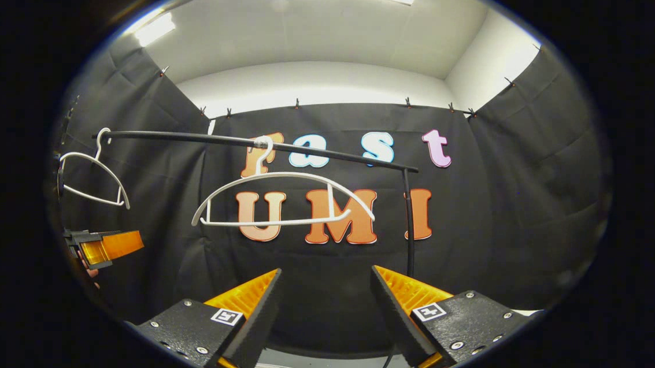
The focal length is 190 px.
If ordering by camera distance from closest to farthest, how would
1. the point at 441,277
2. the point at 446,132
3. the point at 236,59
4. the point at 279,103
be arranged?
the point at 441,277 < the point at 446,132 < the point at 279,103 < the point at 236,59

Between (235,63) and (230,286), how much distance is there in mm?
2841

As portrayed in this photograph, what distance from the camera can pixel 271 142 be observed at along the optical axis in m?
0.364

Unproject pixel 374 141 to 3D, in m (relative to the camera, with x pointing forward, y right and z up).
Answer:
(1.083, 0.292, 0.296)

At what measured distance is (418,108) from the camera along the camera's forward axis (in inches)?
44.88

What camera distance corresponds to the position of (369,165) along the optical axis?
1.022m

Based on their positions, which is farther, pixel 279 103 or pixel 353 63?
pixel 353 63

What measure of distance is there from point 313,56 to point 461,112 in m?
1.962

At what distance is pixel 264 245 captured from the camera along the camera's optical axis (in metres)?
0.896

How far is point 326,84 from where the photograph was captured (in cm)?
183.8

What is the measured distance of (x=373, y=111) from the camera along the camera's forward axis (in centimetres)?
117.1

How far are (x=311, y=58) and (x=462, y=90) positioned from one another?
217.6 centimetres

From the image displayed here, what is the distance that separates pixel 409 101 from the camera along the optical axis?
118.0 cm

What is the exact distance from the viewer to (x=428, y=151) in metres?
1.009

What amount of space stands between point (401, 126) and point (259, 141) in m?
1.025

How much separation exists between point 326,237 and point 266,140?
0.652 meters

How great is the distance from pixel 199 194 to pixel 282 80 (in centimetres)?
171.3

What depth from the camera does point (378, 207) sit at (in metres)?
0.909

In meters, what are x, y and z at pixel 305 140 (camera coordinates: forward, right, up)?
(1.153, -0.140, 0.315)

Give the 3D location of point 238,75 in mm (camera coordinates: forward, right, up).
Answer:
(1859, -1173, 1648)

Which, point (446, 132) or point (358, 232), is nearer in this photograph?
point (358, 232)

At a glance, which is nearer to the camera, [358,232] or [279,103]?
[358,232]

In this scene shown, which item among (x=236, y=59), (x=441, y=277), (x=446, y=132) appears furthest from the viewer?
(x=236, y=59)
